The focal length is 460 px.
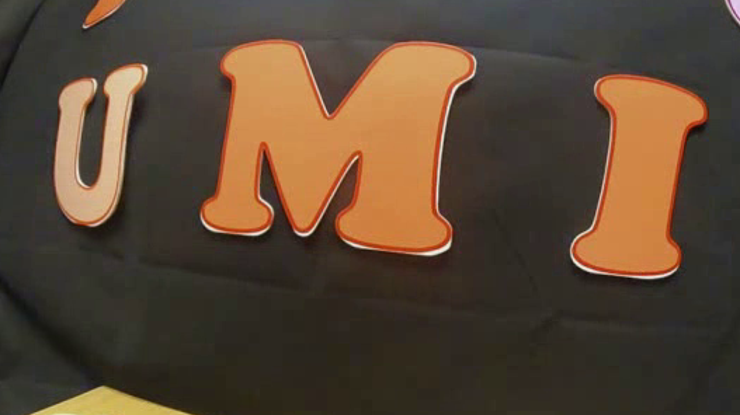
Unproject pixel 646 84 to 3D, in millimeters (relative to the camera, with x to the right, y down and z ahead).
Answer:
(346, -202, 494)

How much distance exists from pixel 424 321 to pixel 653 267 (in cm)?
30.9

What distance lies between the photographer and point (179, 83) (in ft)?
2.10

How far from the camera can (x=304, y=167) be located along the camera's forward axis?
0.57m

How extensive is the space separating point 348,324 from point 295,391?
15.9cm

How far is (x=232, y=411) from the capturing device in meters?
0.64

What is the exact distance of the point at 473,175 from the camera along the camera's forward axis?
21.02 inches

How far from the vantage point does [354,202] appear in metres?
0.56

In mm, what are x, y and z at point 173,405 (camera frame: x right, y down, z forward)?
(-375, 366, 675)

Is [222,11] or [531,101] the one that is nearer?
[531,101]

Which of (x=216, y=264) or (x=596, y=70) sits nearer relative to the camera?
(x=596, y=70)

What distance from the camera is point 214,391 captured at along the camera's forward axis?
2.111 feet

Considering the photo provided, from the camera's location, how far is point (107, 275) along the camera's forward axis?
0.66m

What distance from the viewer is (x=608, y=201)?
499 millimetres

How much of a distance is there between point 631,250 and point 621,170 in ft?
0.39

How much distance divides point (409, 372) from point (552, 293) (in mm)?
225

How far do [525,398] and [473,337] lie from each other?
129mm

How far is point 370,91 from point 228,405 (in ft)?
1.88

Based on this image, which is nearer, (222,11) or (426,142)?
(426,142)

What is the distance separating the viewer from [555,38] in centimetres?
52.6

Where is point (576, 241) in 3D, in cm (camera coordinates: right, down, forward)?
(25.0, 4.4, 50.6)
